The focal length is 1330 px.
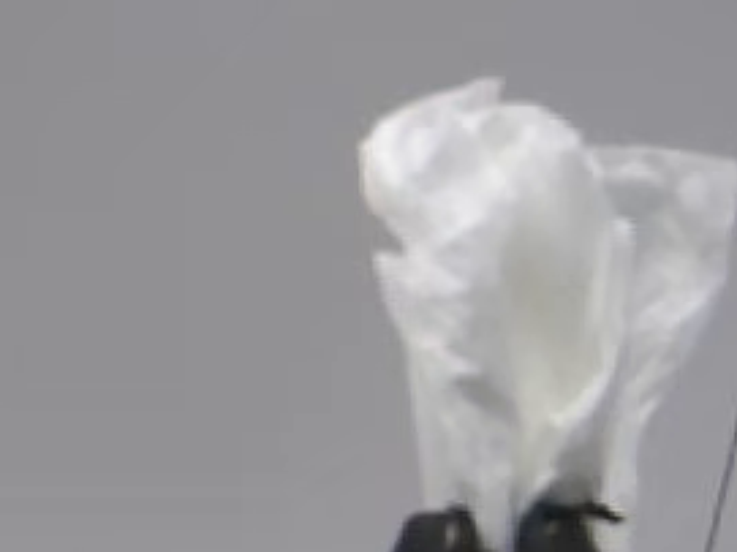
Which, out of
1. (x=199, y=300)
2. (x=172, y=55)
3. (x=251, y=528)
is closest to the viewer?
(x=172, y=55)

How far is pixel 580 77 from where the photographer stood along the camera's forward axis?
0.376 metres

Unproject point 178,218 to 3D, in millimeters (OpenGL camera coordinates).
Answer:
(-49, 15, -351)

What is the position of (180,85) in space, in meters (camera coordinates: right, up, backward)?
(-0.046, 0.047, -0.332)

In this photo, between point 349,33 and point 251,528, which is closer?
point 349,33

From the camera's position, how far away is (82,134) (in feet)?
1.081

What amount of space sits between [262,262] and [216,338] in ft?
0.085

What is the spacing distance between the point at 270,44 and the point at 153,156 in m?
0.040

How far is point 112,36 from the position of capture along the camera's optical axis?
12.58 inches

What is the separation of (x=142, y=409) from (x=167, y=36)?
0.360 feet

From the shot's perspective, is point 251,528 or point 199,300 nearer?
point 199,300

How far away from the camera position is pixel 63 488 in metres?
0.382

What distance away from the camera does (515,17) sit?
35.8cm

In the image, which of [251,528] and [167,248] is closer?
[167,248]

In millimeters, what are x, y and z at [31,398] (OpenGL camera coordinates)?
(-89, -32, -363)

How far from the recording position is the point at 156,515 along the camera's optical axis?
401mm

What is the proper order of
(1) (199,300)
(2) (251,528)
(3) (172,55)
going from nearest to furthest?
(3) (172,55) < (1) (199,300) < (2) (251,528)

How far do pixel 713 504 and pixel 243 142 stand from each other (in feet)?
0.824

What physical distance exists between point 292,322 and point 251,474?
5.4 centimetres

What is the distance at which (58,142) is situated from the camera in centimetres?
32.8

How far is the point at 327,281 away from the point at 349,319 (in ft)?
0.053

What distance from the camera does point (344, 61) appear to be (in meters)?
0.345

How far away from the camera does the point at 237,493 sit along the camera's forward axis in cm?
40.9
